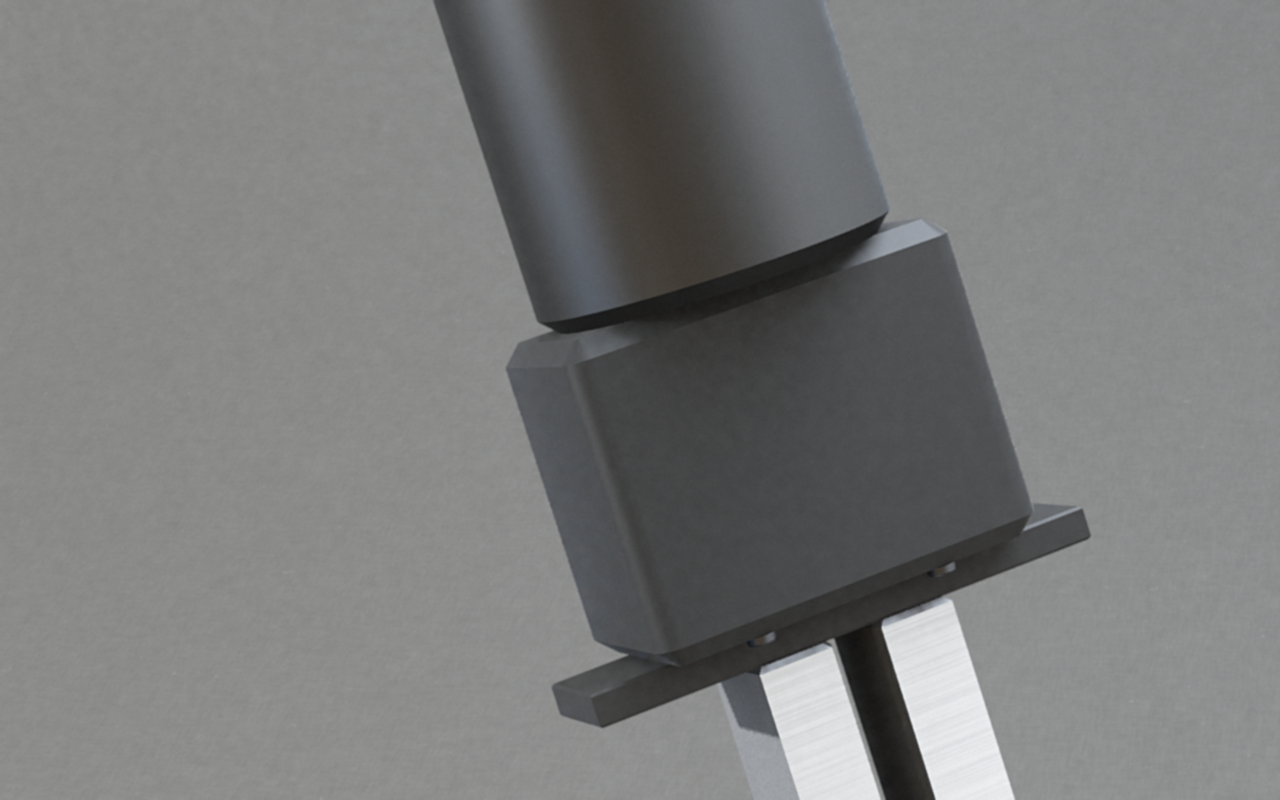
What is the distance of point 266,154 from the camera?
4.03 meters

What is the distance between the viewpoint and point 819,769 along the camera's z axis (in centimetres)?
56.3

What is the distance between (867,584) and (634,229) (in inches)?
2.83

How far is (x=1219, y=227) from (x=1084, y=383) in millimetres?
414

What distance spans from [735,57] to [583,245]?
0.127ft

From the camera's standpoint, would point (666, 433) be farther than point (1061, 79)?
No

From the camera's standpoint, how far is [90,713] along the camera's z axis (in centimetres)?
278.3

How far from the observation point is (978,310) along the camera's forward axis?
339.2 centimetres

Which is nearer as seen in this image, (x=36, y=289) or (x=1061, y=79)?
(x=36, y=289)

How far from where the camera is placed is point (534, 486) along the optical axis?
122.33 inches

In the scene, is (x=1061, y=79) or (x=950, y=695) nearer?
(x=950, y=695)

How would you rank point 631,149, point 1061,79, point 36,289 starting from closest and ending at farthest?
point 631,149 < point 36,289 < point 1061,79

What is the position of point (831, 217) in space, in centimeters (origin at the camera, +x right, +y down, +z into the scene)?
(3.1, -2.9, 54.6)

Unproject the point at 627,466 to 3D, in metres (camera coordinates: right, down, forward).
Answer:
(-0.002, 0.011, 0.545)

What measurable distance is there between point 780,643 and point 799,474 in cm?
3.0

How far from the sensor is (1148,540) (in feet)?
9.49

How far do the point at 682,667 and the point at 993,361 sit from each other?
2.74 meters

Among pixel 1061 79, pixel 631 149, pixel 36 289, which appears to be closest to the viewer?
pixel 631 149

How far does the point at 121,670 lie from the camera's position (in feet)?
9.34

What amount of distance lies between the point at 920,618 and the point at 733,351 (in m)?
0.06

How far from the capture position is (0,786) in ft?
8.81

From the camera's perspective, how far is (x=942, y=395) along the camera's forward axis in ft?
1.84

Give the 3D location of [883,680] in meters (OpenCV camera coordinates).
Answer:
(0.041, 0.047, 0.572)
